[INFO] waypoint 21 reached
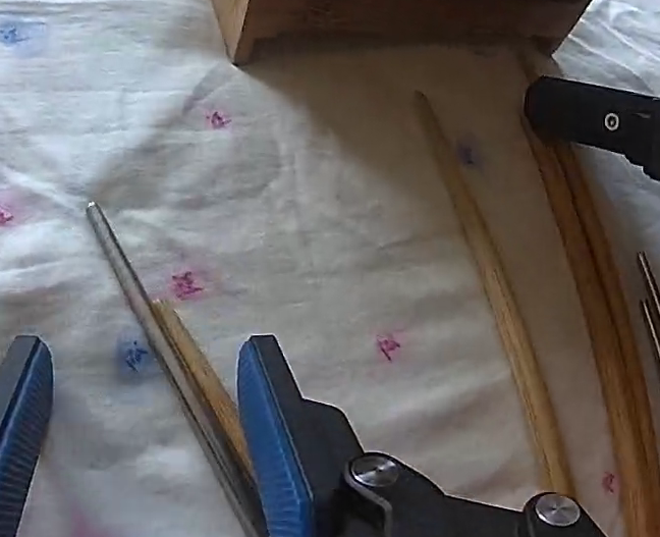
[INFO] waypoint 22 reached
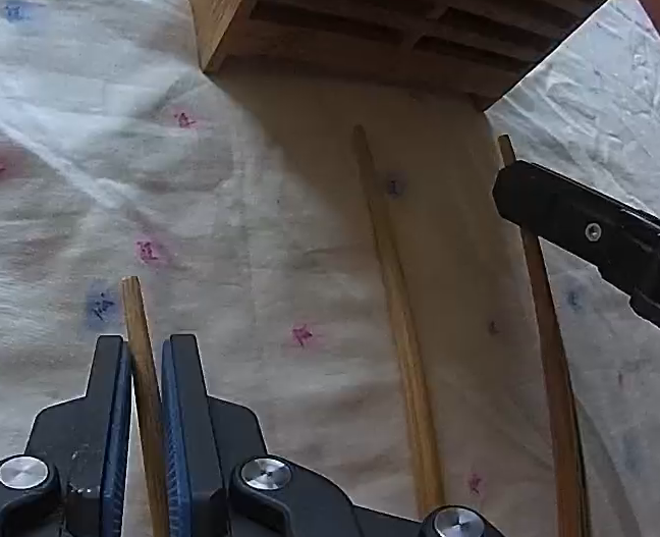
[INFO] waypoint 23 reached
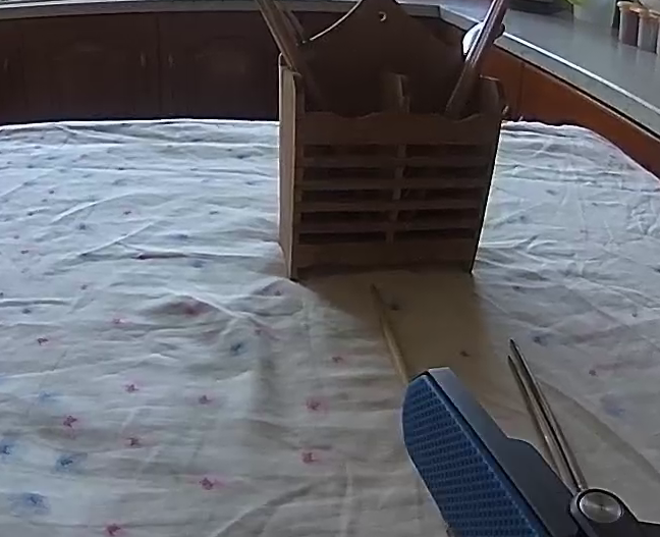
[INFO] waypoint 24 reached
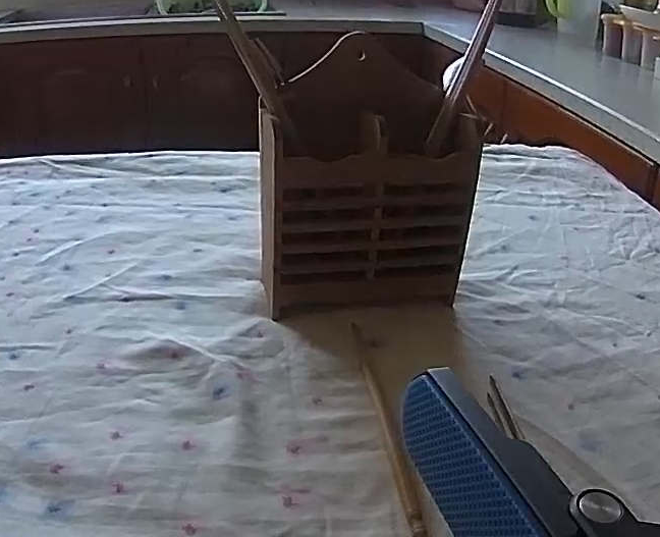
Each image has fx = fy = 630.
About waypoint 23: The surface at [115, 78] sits 143.6 cm from the camera.
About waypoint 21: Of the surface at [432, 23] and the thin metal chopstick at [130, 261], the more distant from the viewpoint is the surface at [432, 23].
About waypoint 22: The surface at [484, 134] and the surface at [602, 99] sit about 14.3 cm from each other.
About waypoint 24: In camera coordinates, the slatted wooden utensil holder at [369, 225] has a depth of 42.5 cm.
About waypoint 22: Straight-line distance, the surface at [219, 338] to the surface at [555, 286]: 15.3 cm.
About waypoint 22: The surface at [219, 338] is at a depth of 16.2 cm.
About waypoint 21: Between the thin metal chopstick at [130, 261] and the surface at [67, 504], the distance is 5.5 cm.
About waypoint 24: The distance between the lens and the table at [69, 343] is 38.5 cm.
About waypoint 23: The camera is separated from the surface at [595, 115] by 90.7 cm.
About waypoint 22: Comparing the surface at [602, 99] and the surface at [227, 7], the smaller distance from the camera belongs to the surface at [227, 7].
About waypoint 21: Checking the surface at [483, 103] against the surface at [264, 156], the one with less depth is the surface at [264, 156].
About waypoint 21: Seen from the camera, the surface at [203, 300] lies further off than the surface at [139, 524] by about 2.5 cm.
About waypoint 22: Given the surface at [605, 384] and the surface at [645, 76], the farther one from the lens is the surface at [645, 76].
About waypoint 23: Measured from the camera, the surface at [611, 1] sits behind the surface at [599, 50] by 24.8 cm.
